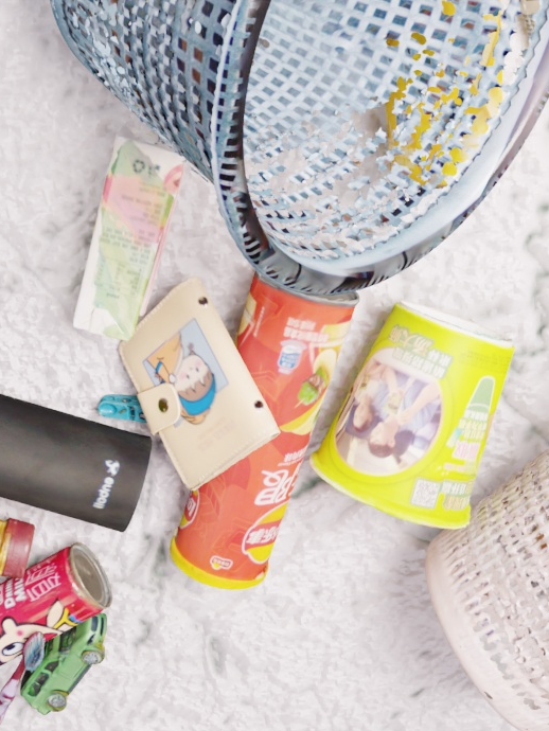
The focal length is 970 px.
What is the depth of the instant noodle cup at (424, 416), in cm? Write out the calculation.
Opposite edges: (465, 322), (382, 512)
Physical size across the view ≈ 13.5 cm
Size in the image = √((465 - 382)² + (512 - 322)²) = 207 px
Depth = focal length × physical size / size in the image = 970 × 13.5 / 207 = 63.3 cm
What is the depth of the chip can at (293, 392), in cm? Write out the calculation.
Opposite edges: (305, 297), (214, 587)
Physical size across the view ≈ 20.3 cm
Size in the image = √((305 - 214)² + (587 - 297)²) = 304 px
Depth = focal length × physical size / size in the image = 970 × 20.3 / 304 = 64.8 cm
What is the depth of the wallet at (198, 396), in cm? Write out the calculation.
Opposite edges: (151, 310), (234, 465)
Physical size across the view ≈ 11.3 cm
Size in the image = √((234 - 151)² + (465 - 310)²) = 176 px
Depth = focal length × physical size / size in the image = 970 × 11.3 / 176 = 62.3 cm
